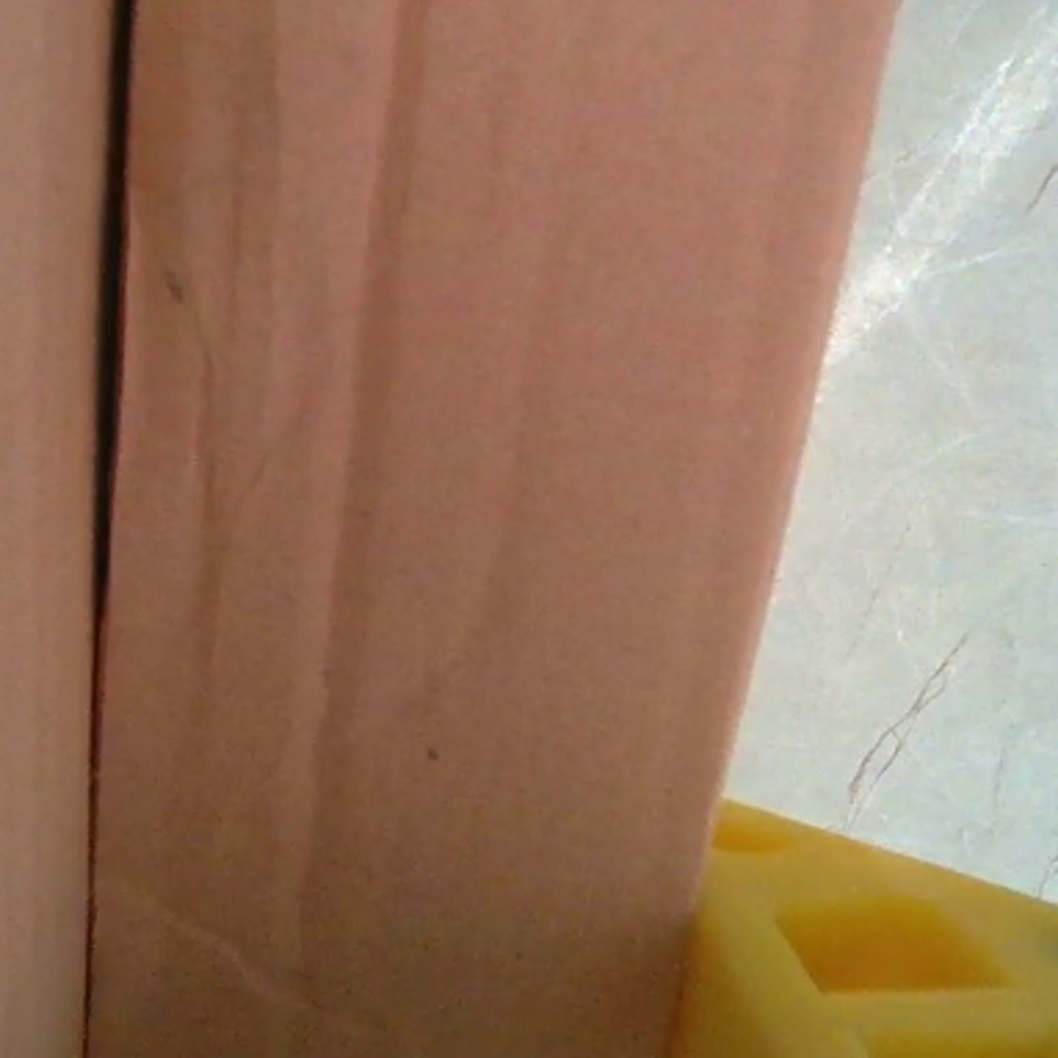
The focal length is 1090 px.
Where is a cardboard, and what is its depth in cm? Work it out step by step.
Pixel: (504, 84)
Opposite edges: (122, 411), (801, 447)
Span in the image = sqrt((801 - 122)^2 + (447 - 411)^2) = 680 px
Actual span ≈ 3.6 cm
Distance = focal length * actual span / span in the image = 1090 * 3.6 / 680 = 5.8 cm
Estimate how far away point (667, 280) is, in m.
0.056
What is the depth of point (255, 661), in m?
0.061
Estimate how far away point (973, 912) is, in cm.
6.7
